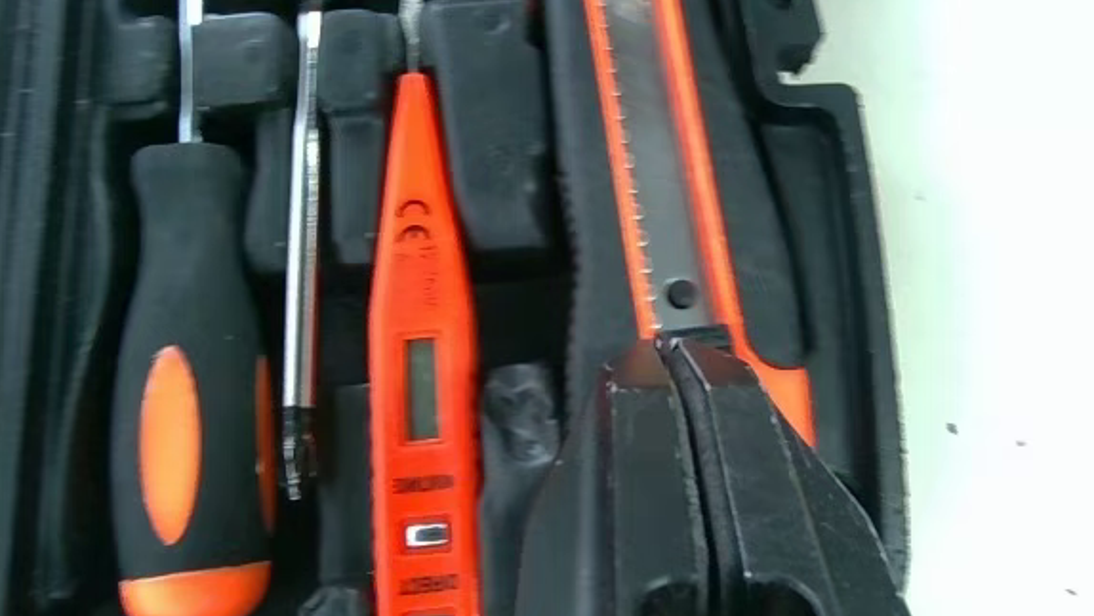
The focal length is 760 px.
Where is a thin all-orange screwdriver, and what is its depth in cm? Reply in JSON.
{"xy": [427, 382], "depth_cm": 12.5}
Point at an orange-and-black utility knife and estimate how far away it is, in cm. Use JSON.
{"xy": [633, 115], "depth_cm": 13.1}
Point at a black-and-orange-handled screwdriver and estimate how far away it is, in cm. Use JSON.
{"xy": [187, 418], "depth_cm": 11.9}
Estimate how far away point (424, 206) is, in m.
0.13
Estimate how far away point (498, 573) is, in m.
0.12
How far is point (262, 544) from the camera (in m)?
0.12
